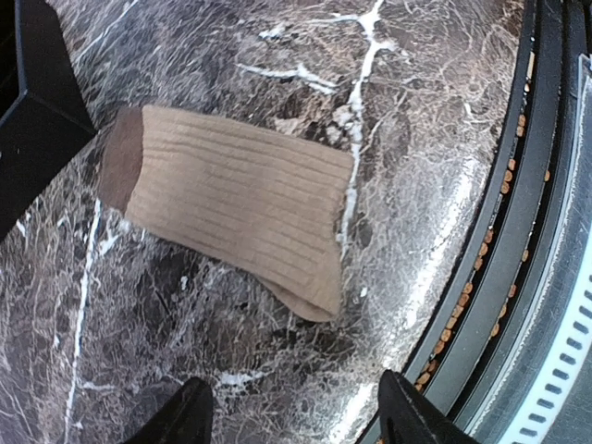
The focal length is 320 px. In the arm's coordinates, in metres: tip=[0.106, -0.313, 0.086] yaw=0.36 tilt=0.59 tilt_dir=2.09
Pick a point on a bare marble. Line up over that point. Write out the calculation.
Bare marble: pixel (116, 314)
Going straight down, the gripper lands at: (309, 340)
Error right in the picture ~ -0.128 m
Error up in the picture ~ 0.009 m
Picture right, in the arm's axes = (cos(yaw), sin(yaw)) = (cos(0.36), sin(0.36)) = (0.936, 0.352)
Picture up, in the arm's axes = (-sin(yaw), cos(yaw)) = (-0.352, 0.936)
Move = error right * picture right + error up * picture up = -0.128 * (0.936, 0.352) + 0.009 * (-0.352, 0.936) = (-0.123, -0.037) m
Goal = tip + move = (0.106, -0.313) + (-0.123, -0.037) = (-0.017, -0.350) m
Length of the move = sqrt((-0.123)**2 + (-0.037)**2) = 0.128 m
Lined up to begin with (within 0.02 m)? 0.128 >= 0.02, so no
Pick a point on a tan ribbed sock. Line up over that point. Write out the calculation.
Tan ribbed sock: pixel (247, 194)
Going straight down, the gripper lands at: (309, 340)
Error right in the picture ~ -0.032 m
Error up in the picture ~ 0.082 m
Picture right, in the arm's axes = (cos(yaw), sin(yaw)) = (cos(0.36), sin(0.36)) = (0.936, 0.352)
Picture up, in the arm's axes = (-sin(yaw), cos(yaw)) = (-0.352, 0.936)
Move = error right * picture right + error up * picture up = -0.032 * (0.936, 0.352) + 0.082 * (-0.352, 0.936) = (-0.059, 0.065) m
Goal = tip + move = (0.106, -0.313) + (-0.059, 0.065) = (0.047, -0.248) m
Length of the move = sqrt((-0.059)**2 + 0.065**2) = 0.088 m
Lined up to begin with (within 0.02 m)? 0.088 >= 0.02, so no
